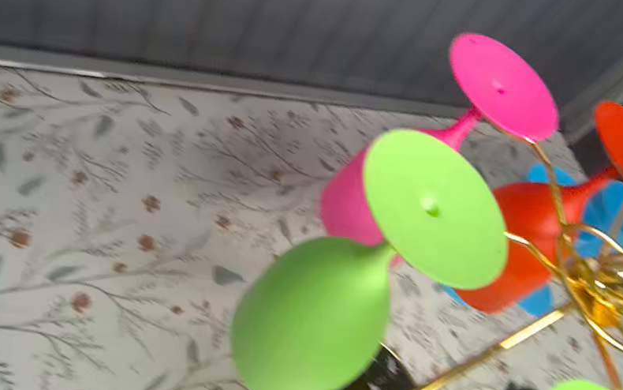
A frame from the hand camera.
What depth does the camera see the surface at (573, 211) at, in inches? 15.4
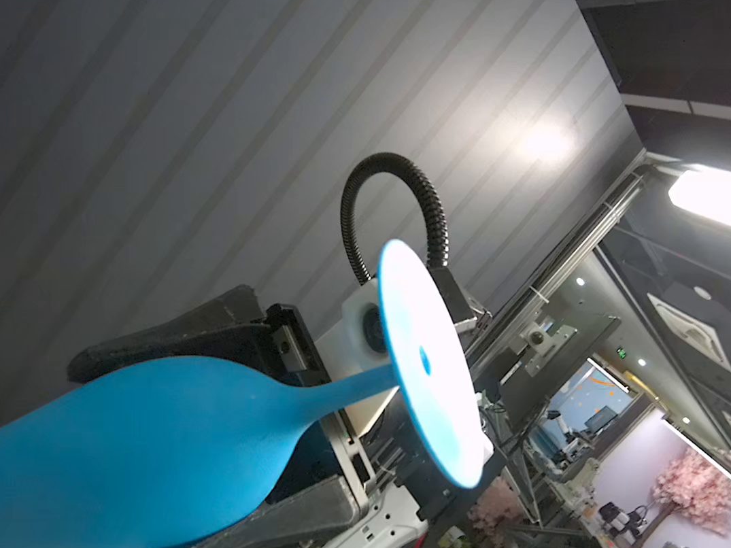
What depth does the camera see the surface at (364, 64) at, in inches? 24.3
